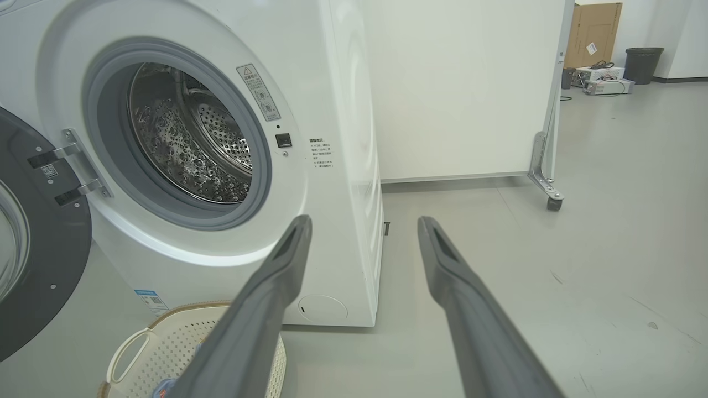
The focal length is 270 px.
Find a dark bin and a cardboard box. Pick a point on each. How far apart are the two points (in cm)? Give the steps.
Dark bin: at (642, 63), depth: about 199.6 cm
Cardboard box: at (597, 25), depth: about 213.3 cm
Gap across the image: about 44.3 cm
Depth gap = 213.3 - 199.6 = 13.7 cm
Distance = sqrt(gap across the image^2 + depth gap^2) = sqrt(44.3^2 + 13.7^2) = 46.4 cm
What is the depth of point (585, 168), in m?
1.104
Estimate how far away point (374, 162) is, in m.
0.724
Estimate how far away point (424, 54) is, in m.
0.839
